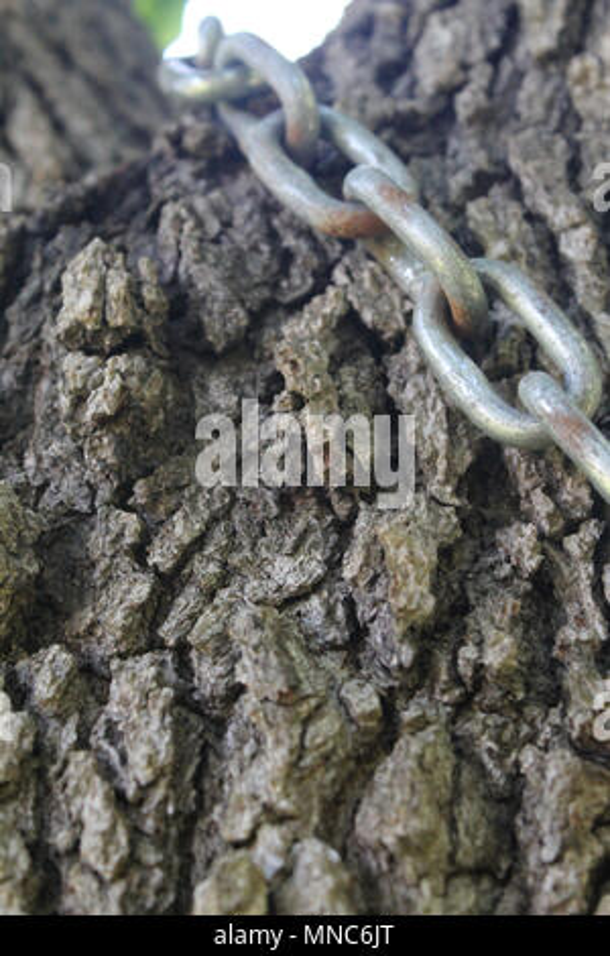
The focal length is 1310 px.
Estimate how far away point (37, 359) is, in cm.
24.7
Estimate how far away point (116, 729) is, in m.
0.20
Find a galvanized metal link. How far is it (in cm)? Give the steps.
Location: (301, 180)
Edge pixels: (220, 114), (415, 194)
Size in pixels = √((415 - 220)² + (194 - 114)²) = 211 px
Real size ≈ 4.0 cm
Distance = focal length · real size / size in pixels = 1310 · 4.0 / 211 = 24.8 cm
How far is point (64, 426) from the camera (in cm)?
23.3
